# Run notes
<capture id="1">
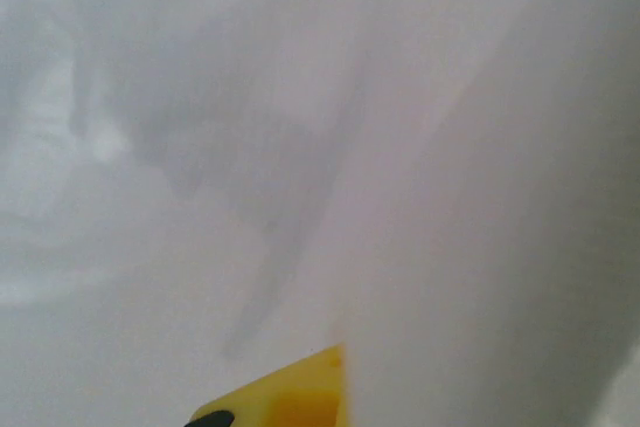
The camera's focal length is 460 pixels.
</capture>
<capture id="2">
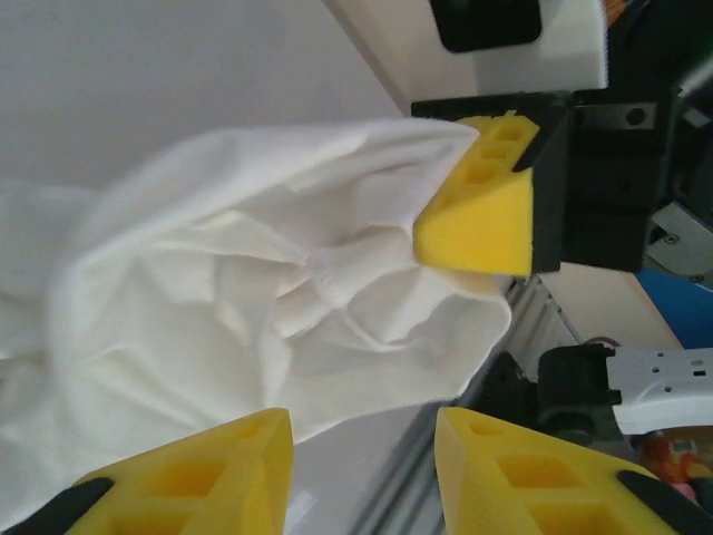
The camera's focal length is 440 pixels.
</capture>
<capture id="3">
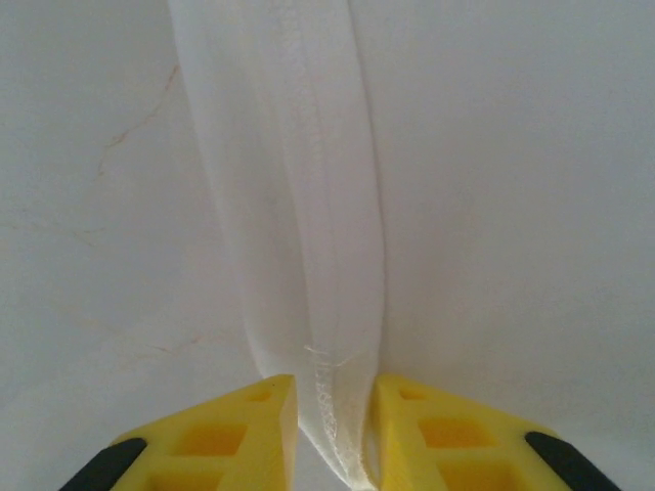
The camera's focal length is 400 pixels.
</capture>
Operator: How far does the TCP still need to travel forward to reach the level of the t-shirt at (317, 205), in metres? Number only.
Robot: 0.033
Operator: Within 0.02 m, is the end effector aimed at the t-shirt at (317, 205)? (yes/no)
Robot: no
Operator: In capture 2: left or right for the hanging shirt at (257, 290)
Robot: left
